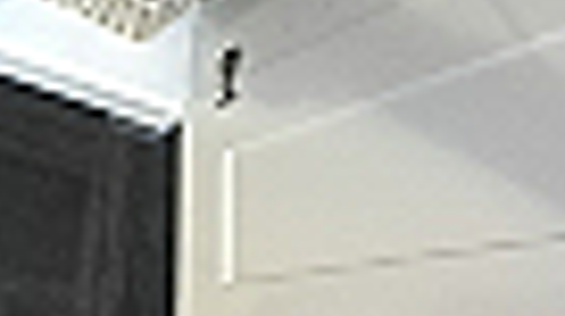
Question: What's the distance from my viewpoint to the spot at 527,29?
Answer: 31 in

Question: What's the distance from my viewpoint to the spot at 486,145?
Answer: 31 in

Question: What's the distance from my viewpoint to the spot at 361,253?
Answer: 34 in

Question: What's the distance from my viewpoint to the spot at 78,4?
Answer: 41 in

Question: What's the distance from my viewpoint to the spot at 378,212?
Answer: 34 in

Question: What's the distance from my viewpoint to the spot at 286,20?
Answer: 40 in

